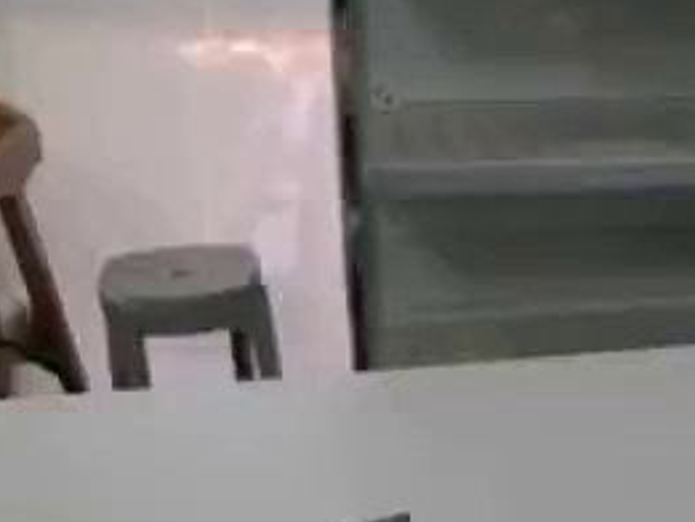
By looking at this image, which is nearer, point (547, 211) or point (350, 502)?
point (350, 502)

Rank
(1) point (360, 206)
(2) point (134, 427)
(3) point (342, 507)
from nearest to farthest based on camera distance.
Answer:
1. (3) point (342, 507)
2. (2) point (134, 427)
3. (1) point (360, 206)

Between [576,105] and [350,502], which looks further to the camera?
[576,105]

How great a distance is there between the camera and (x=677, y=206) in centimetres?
149.6

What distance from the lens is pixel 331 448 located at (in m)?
0.401

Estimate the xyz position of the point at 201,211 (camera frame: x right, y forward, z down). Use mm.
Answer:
(-261, 1756, -90)

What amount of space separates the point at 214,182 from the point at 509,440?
1400 mm

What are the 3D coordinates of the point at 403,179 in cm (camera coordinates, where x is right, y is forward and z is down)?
(7.5, 114.0, -10.3)

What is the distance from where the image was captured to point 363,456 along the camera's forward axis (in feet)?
1.283

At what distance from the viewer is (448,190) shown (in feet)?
3.737

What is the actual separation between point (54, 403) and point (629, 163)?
86.6 cm

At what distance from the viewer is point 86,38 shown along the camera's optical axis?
167.8 cm

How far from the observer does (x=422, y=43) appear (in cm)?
144.6

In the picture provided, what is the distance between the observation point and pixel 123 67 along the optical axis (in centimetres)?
169.1

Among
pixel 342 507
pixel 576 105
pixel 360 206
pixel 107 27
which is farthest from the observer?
pixel 107 27

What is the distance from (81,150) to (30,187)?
0.389 feet

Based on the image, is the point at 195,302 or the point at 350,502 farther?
the point at 195,302

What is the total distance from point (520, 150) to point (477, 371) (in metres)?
0.789

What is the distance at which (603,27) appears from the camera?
1427 millimetres

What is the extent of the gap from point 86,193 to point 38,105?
169mm

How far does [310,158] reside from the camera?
1.700 m

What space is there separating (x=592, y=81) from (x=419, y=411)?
3.812ft

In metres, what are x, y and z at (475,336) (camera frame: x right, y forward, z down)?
(0.221, 1.495, 0.130)
